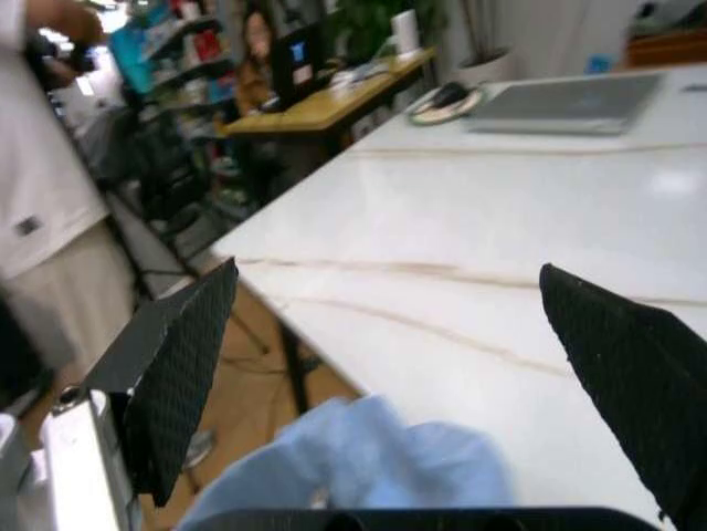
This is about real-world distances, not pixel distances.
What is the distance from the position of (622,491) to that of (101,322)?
1253 millimetres

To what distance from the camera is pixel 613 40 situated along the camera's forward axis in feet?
6.834

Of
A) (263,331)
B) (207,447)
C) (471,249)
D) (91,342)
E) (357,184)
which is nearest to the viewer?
(471,249)

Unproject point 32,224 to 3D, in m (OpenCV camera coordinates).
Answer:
(-0.831, -0.077, 0.917)

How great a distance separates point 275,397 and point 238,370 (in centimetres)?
31.7

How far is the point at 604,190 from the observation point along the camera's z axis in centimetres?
50.0

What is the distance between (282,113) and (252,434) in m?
1.145

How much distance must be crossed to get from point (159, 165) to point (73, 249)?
1.236 m

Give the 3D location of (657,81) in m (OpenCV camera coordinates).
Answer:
(0.574, -0.254, 0.654)

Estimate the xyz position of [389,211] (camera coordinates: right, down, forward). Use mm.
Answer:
(73, -73, 657)

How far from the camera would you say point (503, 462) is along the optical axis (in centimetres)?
29.2

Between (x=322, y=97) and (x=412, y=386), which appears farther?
(x=322, y=97)

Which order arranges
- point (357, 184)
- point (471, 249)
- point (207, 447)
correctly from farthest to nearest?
point (207, 447) → point (357, 184) → point (471, 249)

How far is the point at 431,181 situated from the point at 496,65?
77.91 inches

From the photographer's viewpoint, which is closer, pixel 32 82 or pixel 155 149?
pixel 32 82

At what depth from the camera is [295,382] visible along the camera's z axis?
0.912 m

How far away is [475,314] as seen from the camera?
1.371 feet

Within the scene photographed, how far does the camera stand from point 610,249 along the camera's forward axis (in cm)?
41.9

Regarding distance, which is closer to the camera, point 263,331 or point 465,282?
point 465,282

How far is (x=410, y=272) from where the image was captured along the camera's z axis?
51.4 centimetres

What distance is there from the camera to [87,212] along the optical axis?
981 millimetres

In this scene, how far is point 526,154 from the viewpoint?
0.642 metres

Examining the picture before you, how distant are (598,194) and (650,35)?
5.911ft
